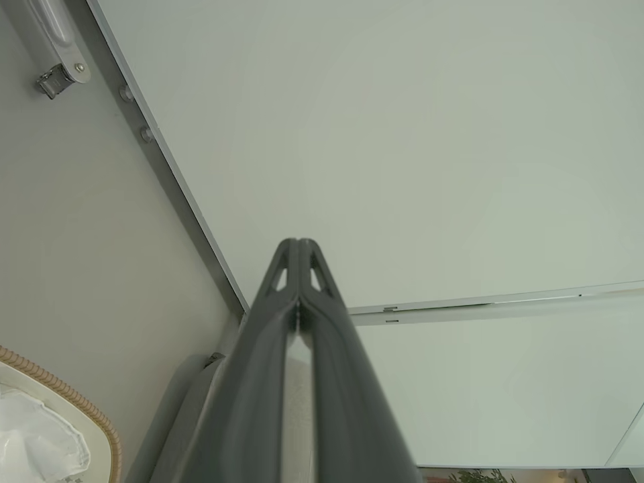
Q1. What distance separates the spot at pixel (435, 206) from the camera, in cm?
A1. 70.7 cm

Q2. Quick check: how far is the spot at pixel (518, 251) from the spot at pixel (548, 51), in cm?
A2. 39.7 cm

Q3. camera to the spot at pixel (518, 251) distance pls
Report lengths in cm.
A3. 75.3 cm

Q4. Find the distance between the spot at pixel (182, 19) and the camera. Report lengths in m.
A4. 0.528 m

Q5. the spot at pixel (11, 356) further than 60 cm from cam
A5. No

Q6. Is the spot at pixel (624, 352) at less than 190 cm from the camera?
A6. Yes

